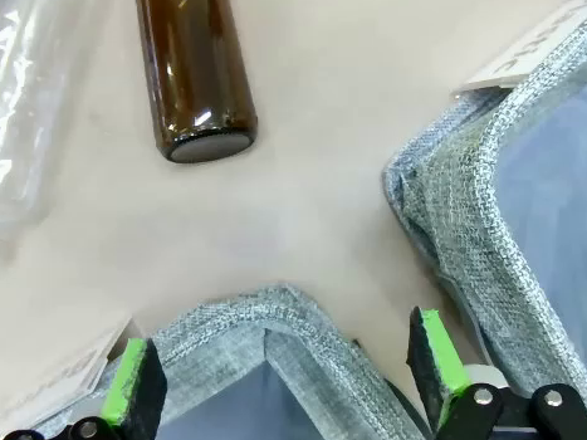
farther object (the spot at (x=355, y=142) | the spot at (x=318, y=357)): the spot at (x=355, y=142)
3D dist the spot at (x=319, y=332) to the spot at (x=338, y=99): 0.141 m
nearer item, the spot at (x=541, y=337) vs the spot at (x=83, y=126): the spot at (x=541, y=337)
